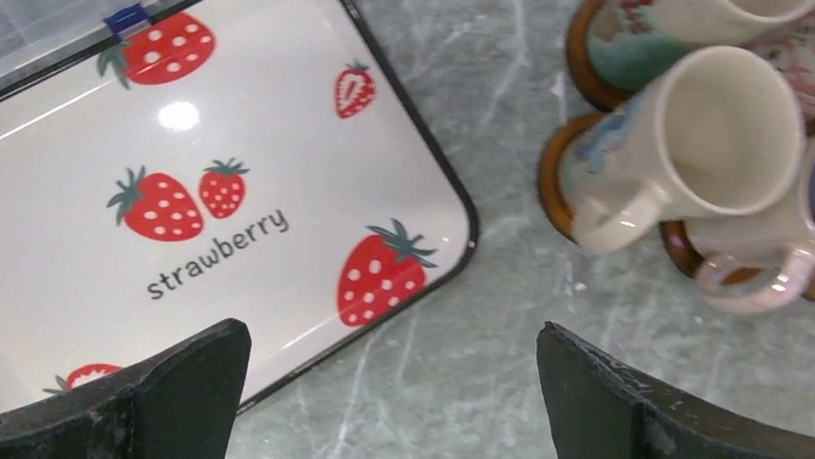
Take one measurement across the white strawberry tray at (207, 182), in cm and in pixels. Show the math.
Real size ≈ 26.6 cm
Opposite edges: (89, 51), (260, 396)
Apparent size = sqrt((260 - 89)^2 + (396 - 51)^2) = 385 px
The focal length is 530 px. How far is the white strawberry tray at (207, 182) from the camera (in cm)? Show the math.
Distance = focal length * real size / apparent size = 530 * 26.6 / 385 = 36.6 cm
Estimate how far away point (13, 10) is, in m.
0.325
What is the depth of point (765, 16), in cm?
31.4
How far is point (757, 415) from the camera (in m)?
0.448
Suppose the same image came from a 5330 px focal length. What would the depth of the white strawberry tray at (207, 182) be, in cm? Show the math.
Distance = focal length * real size / apparent size = 5330 * 26.6 / 385 = 368.3 cm
